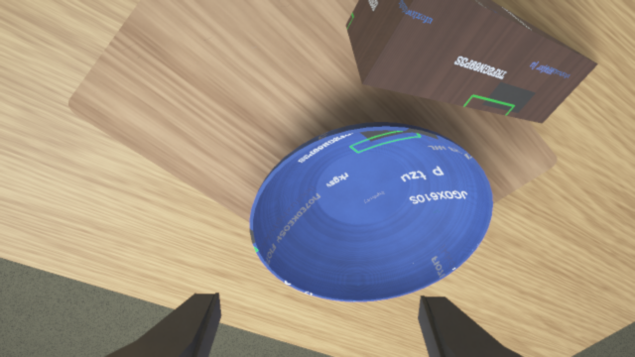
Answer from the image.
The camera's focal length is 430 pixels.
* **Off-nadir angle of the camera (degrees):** 39°
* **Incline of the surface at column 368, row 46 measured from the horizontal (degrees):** 90°
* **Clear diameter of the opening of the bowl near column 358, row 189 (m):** 0.184 m
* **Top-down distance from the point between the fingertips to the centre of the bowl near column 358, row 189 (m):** 0.131 m
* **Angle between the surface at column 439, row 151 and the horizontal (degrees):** 41°
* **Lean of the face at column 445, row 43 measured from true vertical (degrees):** 64°
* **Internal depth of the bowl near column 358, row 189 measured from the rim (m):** 0.048 m
